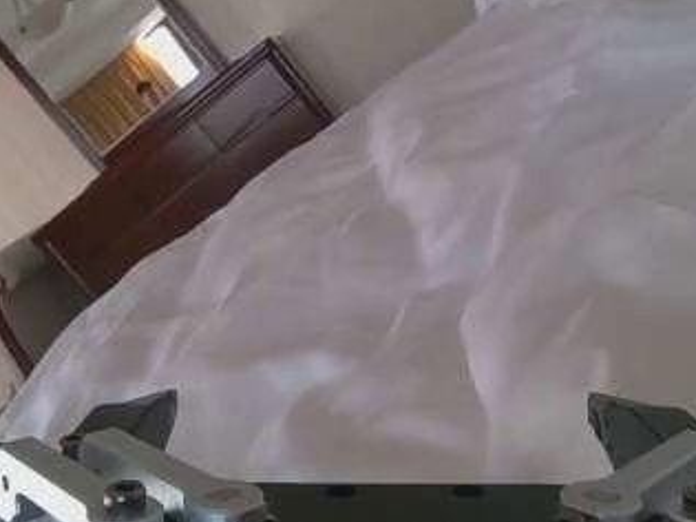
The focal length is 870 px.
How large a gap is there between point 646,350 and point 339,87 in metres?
3.383

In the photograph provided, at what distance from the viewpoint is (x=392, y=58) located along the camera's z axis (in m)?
3.525

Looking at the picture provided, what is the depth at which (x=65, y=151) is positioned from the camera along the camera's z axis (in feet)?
11.901

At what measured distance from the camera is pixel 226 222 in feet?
4.307

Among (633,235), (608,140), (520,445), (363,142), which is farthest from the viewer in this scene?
(363,142)

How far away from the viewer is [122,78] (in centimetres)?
352.2

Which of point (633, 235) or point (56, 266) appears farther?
point (56, 266)

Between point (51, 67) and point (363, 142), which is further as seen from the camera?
point (51, 67)

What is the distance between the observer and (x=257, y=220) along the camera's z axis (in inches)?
41.81

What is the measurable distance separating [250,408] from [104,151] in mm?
3265

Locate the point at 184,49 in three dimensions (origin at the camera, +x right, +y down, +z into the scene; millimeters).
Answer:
(-665, -862, 3488)

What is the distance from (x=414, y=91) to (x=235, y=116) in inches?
85.27

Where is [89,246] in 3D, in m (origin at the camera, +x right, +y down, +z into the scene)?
(-0.969, -0.056, 3.253)

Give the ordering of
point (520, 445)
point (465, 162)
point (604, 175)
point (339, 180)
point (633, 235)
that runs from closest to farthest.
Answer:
point (520, 445) < point (633, 235) < point (604, 175) < point (465, 162) < point (339, 180)

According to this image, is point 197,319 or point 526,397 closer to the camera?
point 526,397

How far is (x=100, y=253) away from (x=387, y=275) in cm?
287.0

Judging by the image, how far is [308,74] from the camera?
11.641 ft

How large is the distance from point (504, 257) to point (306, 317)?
191 millimetres

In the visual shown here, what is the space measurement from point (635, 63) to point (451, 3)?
309.5 centimetres

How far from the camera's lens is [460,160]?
1.991ft

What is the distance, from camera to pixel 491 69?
0.799 metres

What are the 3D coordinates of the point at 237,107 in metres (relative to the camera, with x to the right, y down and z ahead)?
(-0.399, -0.560, 3.123)

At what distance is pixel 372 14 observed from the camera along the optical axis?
3.486m
